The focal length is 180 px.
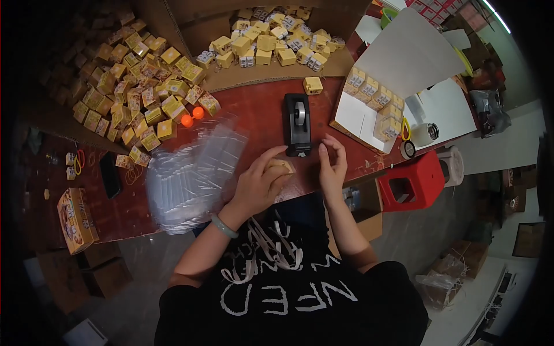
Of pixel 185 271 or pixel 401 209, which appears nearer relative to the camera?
pixel 185 271

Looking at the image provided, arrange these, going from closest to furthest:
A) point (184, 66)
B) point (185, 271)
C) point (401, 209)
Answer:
point (185, 271)
point (184, 66)
point (401, 209)

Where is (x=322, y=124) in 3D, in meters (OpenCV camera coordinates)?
(0.119, -0.144, 0.476)

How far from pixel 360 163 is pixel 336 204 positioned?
0.200 metres

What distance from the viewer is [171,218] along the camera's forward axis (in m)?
0.383

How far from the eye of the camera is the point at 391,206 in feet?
3.221

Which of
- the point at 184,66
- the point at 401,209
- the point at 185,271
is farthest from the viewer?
the point at 401,209

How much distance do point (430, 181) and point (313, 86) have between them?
0.856m

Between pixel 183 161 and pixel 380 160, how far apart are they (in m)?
0.568

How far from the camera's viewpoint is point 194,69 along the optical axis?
0.364m

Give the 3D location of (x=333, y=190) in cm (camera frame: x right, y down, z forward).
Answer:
(10.8, 3.2, 35.3)

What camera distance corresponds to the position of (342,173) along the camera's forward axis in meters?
0.353

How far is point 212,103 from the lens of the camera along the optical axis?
0.398m

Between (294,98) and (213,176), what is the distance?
27.6 centimetres

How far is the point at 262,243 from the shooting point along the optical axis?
38.9 cm

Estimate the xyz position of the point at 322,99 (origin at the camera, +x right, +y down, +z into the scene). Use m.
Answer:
(0.125, -0.227, 0.483)

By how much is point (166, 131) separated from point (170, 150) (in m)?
0.052

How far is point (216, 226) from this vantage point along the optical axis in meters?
0.323

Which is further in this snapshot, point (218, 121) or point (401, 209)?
point (401, 209)

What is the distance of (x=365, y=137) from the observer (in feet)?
1.571

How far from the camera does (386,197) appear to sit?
1012mm

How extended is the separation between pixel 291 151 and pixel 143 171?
428 millimetres

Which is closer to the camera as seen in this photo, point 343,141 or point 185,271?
point 185,271
